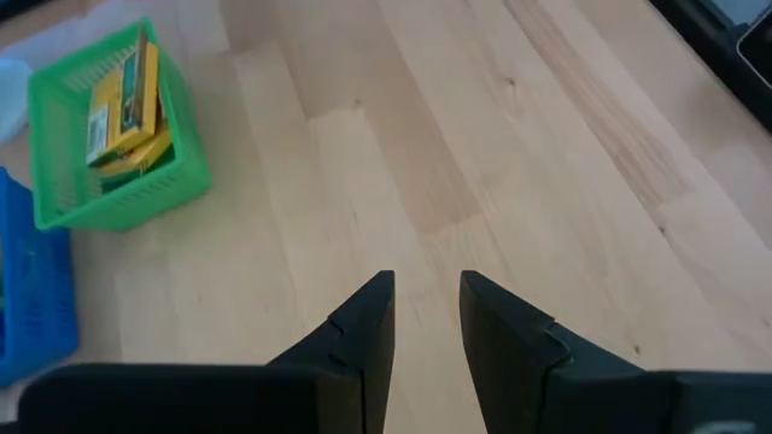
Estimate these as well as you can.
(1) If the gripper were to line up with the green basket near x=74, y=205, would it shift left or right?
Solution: Left
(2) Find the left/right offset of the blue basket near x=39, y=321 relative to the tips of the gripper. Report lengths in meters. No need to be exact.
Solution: Left by 0.25 metres
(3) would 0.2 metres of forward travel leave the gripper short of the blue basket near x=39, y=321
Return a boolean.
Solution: False
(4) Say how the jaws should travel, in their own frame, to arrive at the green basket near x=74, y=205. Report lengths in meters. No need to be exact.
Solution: Left by 0.25 metres, down by 0.03 metres, forward by 0.18 metres
